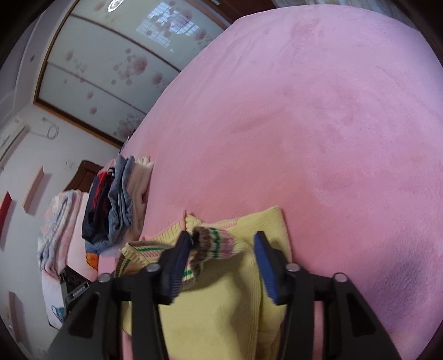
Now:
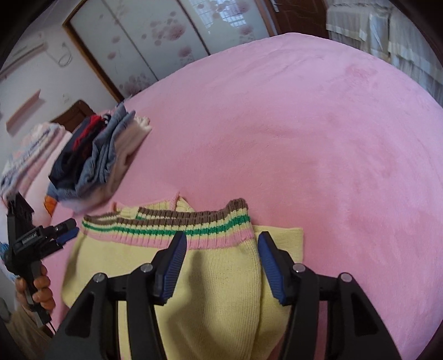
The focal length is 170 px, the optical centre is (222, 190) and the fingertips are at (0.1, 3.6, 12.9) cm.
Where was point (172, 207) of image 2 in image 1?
[183, 224]
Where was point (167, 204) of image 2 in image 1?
[180, 223]
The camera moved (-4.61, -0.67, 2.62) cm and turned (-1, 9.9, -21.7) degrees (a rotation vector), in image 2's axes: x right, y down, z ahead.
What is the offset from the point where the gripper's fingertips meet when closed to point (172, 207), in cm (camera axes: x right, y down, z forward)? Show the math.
Match in image 1: (183, 224)
Lens distortion: small
Without the rotation = (183, 224) rotated by (1, -9.9, 21.7) degrees = (141, 199)
Shift in x = 141 - 172 = -31 px
Pixels from centre = 141 - 222 = -81 px
Depth = (focal length × move right - pixels from centre × move ahead) / shift = (170 × (-4.61) - (-81) × 2.62) / (-31) = (-783.7 - (-212.22)) / (-31) = -571.48 / (-31) = 18.4 cm
Right of the camera ≈ -5.6 cm
Down from the camera ≈ 1.9 cm
From the fingertips = (right, down, depth) - fingertips = (-5.6, 1.9, 18.4) - (0.1, 3.6, 12.9) = (-5.7, -1.7, 5.5) cm
Is that point where the fingertips would close? no
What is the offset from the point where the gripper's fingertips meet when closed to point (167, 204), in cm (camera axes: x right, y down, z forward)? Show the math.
Match in image 1: (180, 223)
Lens distortion: small
Without the rotation = (180, 223) rotated by (1, -9.9, 21.7) degrees = (138, 197)
Shift in x = 138 - 167 = -29 px
Pixels from centre = 138 - 222 = -84 px
Depth = (focal length × move right - pixels from centre × move ahead) / shift = (170 × (-4.61) - (-84) × 2.62) / (-29) = (-783.7 - (-220.08)) / (-29) = -563.62 / (-29) = 19.4 cm
Right of the camera ≈ -6.5 cm
Down from the camera ≈ 1.6 cm
From the fingertips = (right, down, depth) - fingertips = (-6.5, 1.6, 19.4) - (0.1, 3.6, 12.9) = (-6.6, -2.0, 6.5) cm
Is that point where the fingertips would close? no
